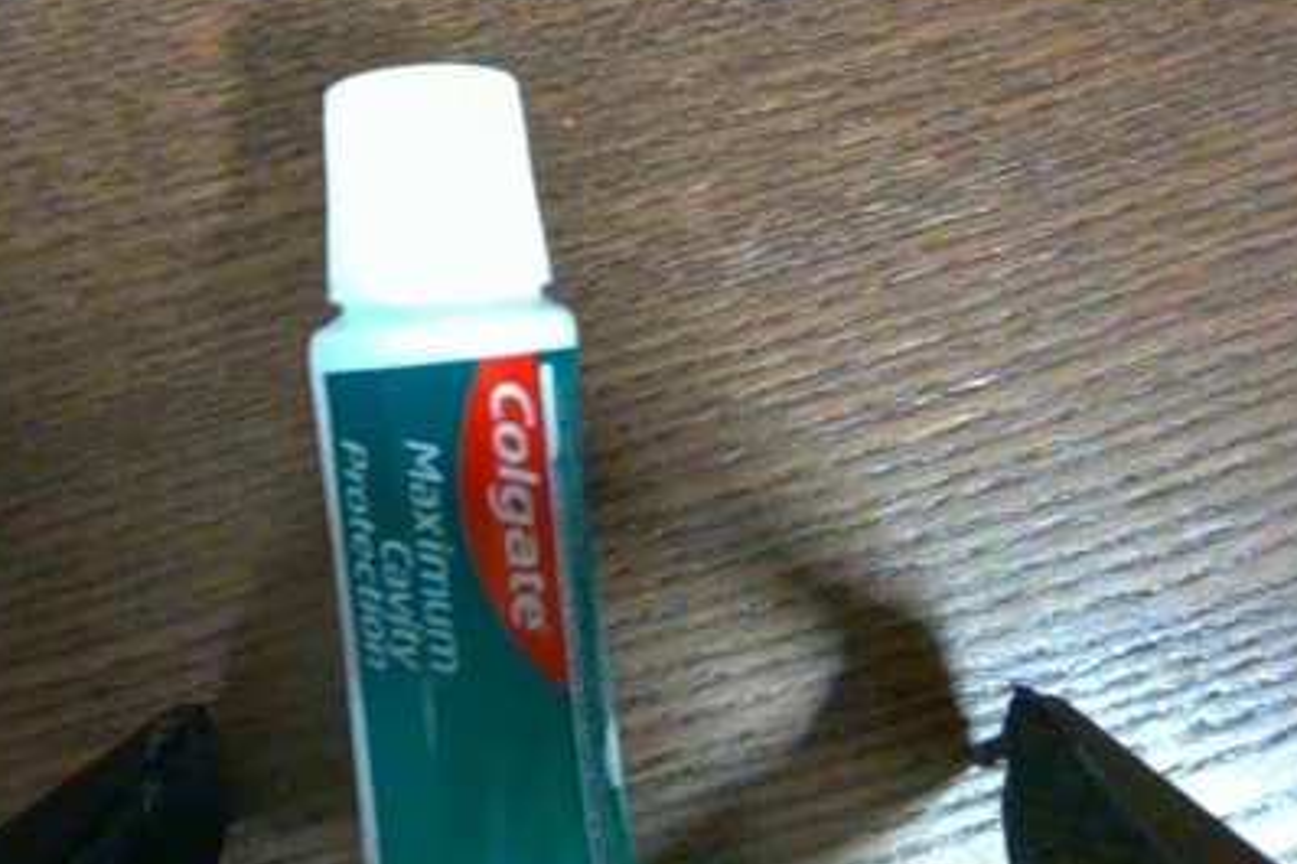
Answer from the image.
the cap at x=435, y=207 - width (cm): 1.6
